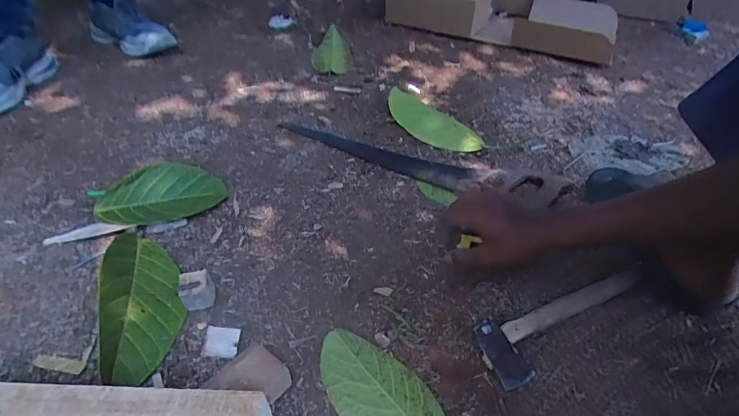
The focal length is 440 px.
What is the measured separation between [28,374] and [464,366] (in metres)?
0.467

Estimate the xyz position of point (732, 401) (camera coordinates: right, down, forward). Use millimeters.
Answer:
(387, 207, 474)

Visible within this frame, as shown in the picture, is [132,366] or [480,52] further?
[480,52]

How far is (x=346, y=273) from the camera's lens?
0.589 meters

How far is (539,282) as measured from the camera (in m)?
0.583

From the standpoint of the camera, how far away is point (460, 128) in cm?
84.7

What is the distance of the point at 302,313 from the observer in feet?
1.781

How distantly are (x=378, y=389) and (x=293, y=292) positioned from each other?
0.559ft

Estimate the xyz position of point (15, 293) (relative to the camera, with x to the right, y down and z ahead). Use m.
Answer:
(-0.434, 0.104, 0.544)

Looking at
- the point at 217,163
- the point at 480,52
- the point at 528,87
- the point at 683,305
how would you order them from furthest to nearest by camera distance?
the point at 480,52, the point at 528,87, the point at 217,163, the point at 683,305

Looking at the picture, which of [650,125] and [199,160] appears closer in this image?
[199,160]

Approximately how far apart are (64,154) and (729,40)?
67.95 inches

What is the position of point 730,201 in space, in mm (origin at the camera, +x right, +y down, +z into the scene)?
(342, -7, 420)

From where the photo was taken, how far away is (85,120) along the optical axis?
0.838 m

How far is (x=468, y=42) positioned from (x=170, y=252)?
3.054ft

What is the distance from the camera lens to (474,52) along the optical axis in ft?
3.688

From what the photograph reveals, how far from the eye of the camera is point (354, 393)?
455mm

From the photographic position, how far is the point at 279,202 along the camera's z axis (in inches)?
27.01

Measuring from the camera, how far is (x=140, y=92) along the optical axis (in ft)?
3.034

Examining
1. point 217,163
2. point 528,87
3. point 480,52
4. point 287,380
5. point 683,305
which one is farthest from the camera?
point 480,52

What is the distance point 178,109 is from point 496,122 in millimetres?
634

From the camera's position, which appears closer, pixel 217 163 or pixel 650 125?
pixel 217 163

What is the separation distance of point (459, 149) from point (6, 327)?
0.699 metres
